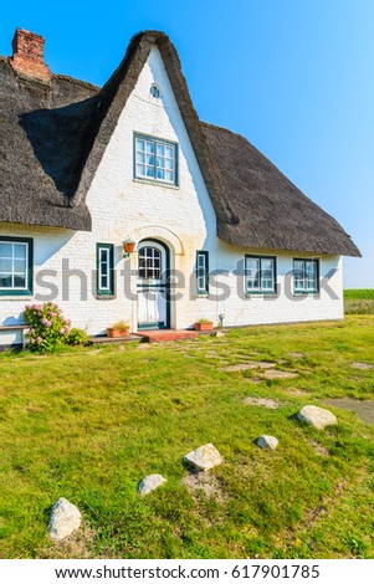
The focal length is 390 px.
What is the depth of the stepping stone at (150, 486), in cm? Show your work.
Edge pixels: (138, 492), (162, 475)
Real size ≈ 22.6 cm
Size in the image = √((162 − 138)² + (492 − 475)²) = 29 px
Depth = focal length × real size ÷ size in the image = 390 × 22.6 ÷ 29 = 303.9 cm
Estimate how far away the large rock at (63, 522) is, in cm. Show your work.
Edge pixels: (62, 497), (62, 540)
Real size ≈ 29.0 cm
Size in the image = 540 − 497 = 43 px
Depth = focal length × real size ÷ size in the image = 390 × 29.0 ÷ 43 = 263.0 cm
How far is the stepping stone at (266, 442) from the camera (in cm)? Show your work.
Edge pixels: (256, 440), (278, 443)
Real size ≈ 21.1 cm
Size in the image = √((278 − 256)² + (443 − 440)²) = 22 px
Depth = focal length × real size ÷ size in the image = 390 × 21.1 ÷ 22 = 374.0 cm
